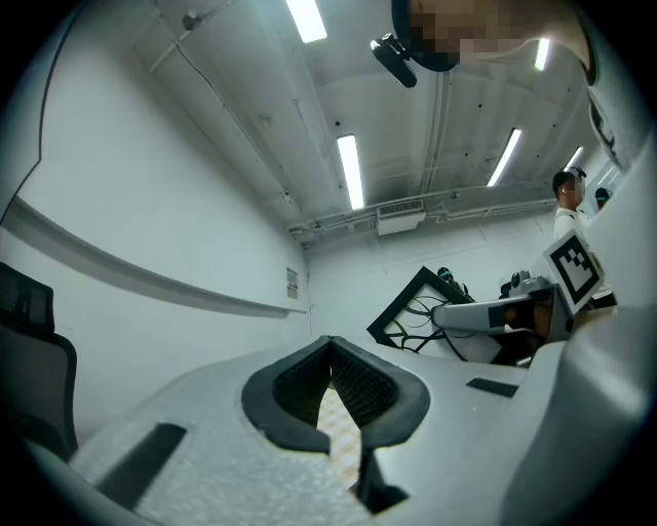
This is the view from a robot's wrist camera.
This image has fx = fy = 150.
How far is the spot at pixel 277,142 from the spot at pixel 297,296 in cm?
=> 255 cm.
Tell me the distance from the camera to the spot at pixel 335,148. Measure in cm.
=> 188 cm.
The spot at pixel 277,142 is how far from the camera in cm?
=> 166 cm.
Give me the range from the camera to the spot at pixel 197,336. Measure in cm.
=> 103 cm.
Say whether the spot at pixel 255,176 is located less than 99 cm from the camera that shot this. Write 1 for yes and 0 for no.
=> 0
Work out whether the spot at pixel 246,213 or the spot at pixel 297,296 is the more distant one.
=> The spot at pixel 297,296.
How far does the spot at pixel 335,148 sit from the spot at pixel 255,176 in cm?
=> 119 cm.
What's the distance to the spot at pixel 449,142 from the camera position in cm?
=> 202 cm.
